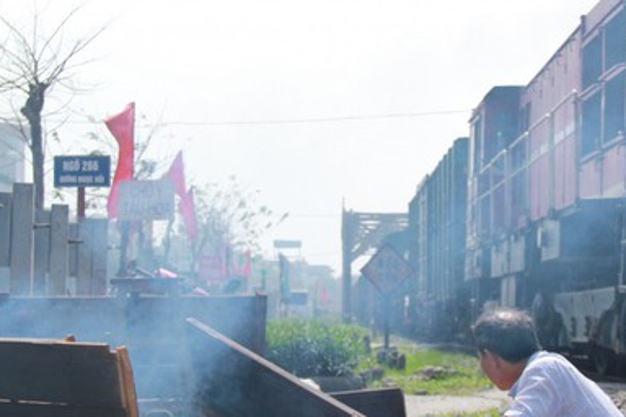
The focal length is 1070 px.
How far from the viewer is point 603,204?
1174 cm

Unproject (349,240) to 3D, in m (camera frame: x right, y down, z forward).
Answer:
(2.00, 1.73, 58.20)

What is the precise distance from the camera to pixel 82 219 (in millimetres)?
14420

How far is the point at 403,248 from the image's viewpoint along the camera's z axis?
40.0 meters

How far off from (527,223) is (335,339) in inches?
128

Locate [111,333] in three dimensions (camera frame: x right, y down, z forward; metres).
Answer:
(-1.24, 0.77, 6.73)

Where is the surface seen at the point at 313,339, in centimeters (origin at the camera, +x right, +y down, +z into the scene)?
(1, 185, 1511)

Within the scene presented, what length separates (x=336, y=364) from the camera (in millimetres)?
15018

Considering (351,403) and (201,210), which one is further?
(201,210)

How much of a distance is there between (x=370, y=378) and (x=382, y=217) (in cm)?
4442

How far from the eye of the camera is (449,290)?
81.7 feet

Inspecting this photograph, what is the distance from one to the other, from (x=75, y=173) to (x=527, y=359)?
991 centimetres

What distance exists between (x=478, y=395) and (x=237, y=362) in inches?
299

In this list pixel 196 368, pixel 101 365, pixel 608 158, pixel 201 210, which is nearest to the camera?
pixel 101 365

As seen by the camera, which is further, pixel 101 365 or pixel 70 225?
pixel 70 225

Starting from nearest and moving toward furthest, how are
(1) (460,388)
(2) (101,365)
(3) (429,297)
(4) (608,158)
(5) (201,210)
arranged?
(2) (101,365), (4) (608,158), (1) (460,388), (3) (429,297), (5) (201,210)

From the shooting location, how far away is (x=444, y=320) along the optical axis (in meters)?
27.1

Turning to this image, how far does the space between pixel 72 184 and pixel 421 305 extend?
22000 millimetres

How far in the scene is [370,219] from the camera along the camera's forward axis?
197ft

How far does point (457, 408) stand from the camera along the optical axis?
1114 cm

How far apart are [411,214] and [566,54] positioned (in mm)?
23583

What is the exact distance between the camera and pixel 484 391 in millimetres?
13208

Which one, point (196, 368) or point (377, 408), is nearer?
point (196, 368)
